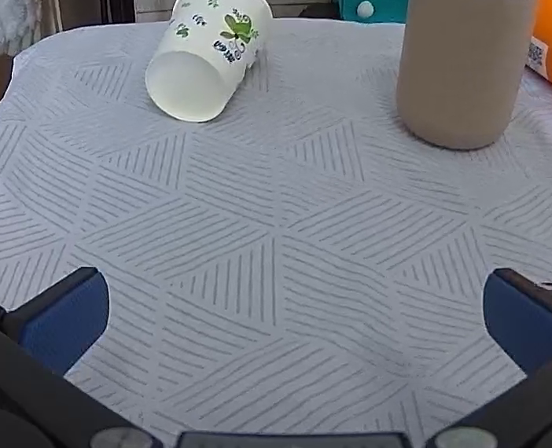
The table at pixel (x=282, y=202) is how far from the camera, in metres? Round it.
0.30 metres

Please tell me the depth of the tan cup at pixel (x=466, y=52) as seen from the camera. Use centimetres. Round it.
29 centimetres

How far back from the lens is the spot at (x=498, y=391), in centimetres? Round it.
21 centimetres

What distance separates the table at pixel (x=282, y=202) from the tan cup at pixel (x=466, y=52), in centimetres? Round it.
13 centimetres

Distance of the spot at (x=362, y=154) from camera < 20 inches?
yes

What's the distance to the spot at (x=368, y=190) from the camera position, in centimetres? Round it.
31 centimetres

